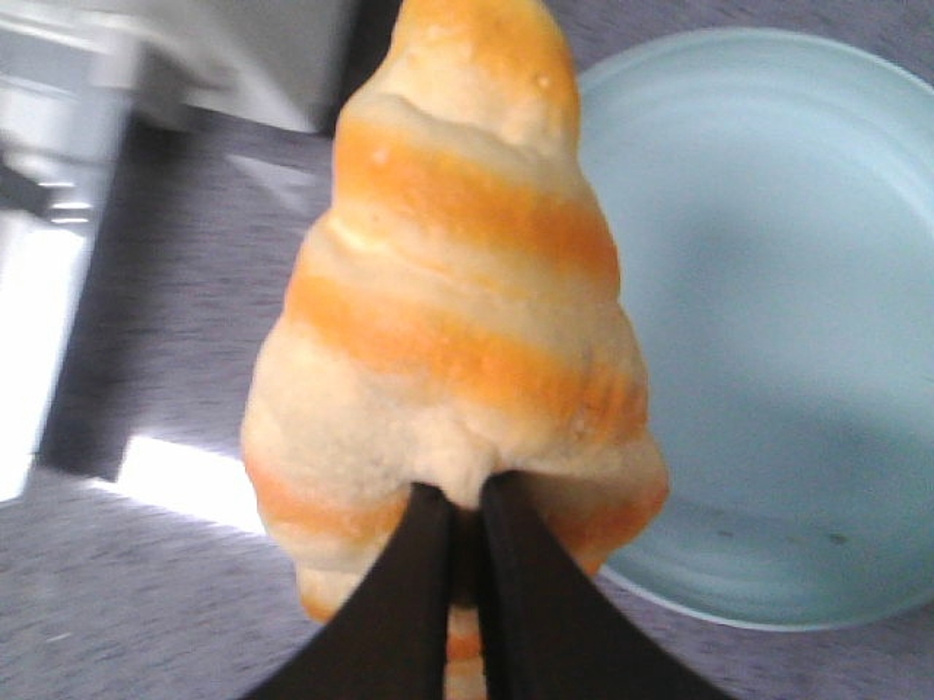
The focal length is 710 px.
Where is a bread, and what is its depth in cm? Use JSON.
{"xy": [453, 277], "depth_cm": 10.4}
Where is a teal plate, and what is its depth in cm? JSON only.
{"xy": [759, 306], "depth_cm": 26.7}
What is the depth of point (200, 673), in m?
0.273
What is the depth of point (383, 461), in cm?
10.7
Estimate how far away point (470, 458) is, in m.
0.105
